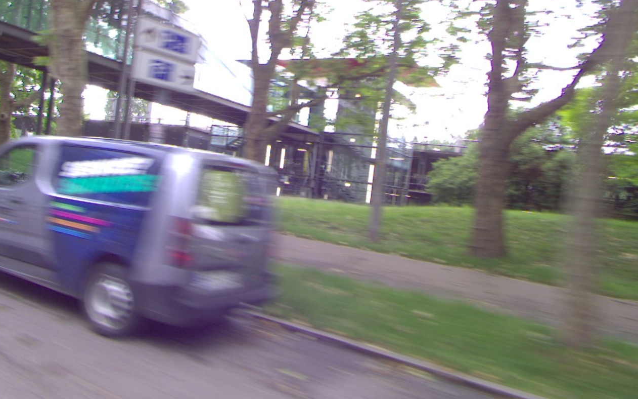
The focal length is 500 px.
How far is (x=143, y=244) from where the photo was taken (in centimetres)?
429

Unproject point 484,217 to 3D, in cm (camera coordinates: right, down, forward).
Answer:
(403, 42, 1283)

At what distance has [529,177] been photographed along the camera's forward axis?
3024 centimetres

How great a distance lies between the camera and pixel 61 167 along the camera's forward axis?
195 inches

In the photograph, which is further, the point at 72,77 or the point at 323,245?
the point at 323,245

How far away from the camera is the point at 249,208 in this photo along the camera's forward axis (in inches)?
195

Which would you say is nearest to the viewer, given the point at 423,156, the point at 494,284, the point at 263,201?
the point at 263,201

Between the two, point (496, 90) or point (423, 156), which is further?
point (423, 156)

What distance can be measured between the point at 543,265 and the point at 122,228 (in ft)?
36.4

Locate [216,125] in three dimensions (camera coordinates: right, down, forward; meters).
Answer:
(-8.09, -5.61, 38.44)

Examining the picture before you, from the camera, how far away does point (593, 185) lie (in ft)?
18.5

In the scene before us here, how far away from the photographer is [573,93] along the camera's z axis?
1145 centimetres

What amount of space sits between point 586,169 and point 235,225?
12.5 ft

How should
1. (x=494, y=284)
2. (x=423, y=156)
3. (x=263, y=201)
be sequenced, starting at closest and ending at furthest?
(x=263, y=201) < (x=494, y=284) < (x=423, y=156)

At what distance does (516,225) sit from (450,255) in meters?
5.59

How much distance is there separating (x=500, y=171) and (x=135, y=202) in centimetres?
1021

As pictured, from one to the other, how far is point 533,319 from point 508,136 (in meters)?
5.70

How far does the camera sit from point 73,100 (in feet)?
31.3

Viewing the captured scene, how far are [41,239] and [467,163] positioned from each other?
26.9 meters

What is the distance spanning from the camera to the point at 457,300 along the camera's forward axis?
24.2 feet

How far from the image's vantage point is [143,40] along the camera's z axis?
7.73m

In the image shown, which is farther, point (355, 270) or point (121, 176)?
point (355, 270)

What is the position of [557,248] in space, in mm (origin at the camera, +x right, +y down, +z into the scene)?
(6510, 1282, 14518)
